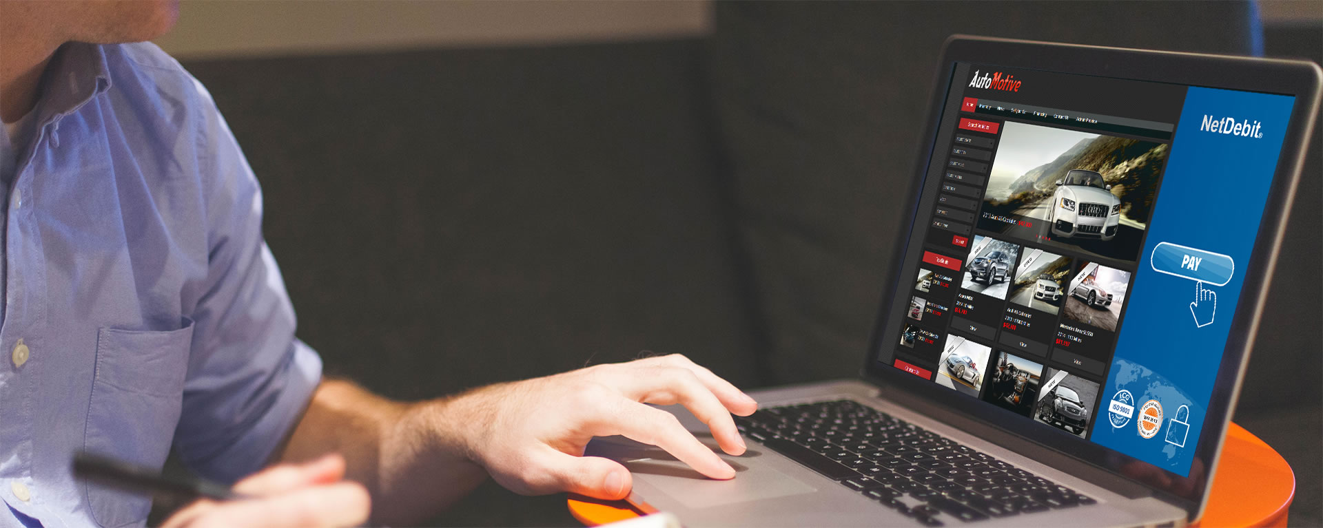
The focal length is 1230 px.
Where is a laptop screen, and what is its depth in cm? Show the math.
Location: (1086, 249)
Endpoints: (995, 412), (1177, 86)
Apparent span = sqrt((1177 - 995)**2 + (412 - 86)**2) = 373 px
True span ~ 22.7 cm
Depth = focal length * true span / apparent span = 1230 * 22.7 / 373 = 74.9 cm
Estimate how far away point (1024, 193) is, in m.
0.783
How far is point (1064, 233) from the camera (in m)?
0.754
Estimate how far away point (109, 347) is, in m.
0.869
